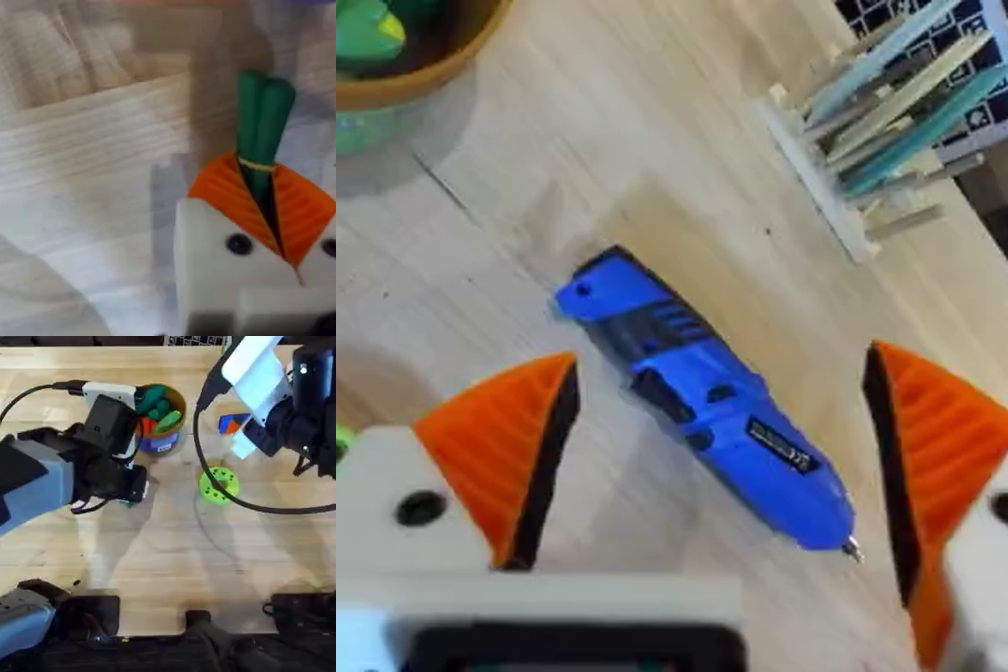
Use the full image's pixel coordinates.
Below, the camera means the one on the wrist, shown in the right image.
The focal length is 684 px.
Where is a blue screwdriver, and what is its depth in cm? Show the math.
Location: (702, 403)
Endpoints: (686, 443), (757, 374)
Apparent size = sqrt((757 - 686)**2 + (443 - 374)**2) = 99 px
Physical size ~ 4.9 cm
Distance = focal length * physical size / apparent size = 684 * 4.9 / 99 = 33.9 cm
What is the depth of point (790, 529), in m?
0.356
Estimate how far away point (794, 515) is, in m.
0.349
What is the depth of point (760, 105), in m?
0.424
